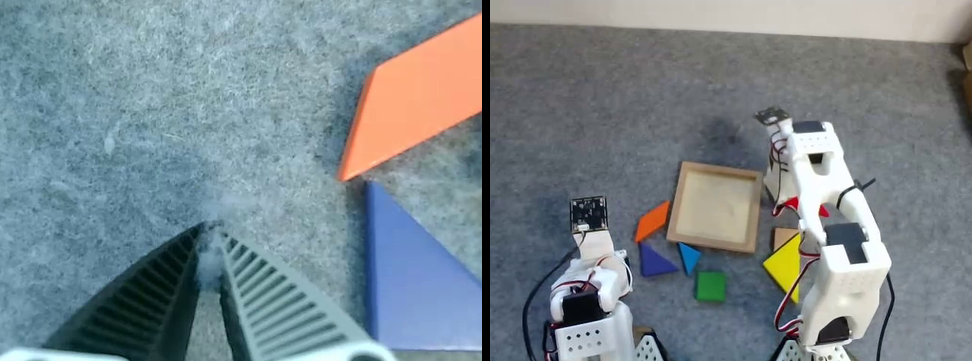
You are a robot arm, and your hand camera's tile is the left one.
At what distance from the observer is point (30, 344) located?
0.13m

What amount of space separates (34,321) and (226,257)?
6.7 cm

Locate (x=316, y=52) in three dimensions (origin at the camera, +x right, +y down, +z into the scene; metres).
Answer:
(0.023, -0.040, 0.134)

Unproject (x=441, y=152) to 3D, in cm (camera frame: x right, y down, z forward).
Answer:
(6.0, -0.8, 13.1)

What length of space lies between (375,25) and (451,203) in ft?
0.19

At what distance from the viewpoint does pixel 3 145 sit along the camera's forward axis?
13.5 centimetres

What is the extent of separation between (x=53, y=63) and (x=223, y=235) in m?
0.08

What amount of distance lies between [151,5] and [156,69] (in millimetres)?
21

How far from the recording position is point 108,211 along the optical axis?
13.4 centimetres

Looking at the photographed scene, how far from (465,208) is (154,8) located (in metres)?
0.11

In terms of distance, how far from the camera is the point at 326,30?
13.4 centimetres

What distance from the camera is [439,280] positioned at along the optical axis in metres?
0.12

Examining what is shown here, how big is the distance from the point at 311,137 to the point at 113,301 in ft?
0.24

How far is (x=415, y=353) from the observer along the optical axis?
0.423 feet

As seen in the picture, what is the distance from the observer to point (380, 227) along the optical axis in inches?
4.80

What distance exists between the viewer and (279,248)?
0.13 metres

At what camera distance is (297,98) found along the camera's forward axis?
133 millimetres

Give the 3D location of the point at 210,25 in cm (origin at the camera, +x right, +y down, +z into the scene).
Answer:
(-1.0, -5.0, 13.5)
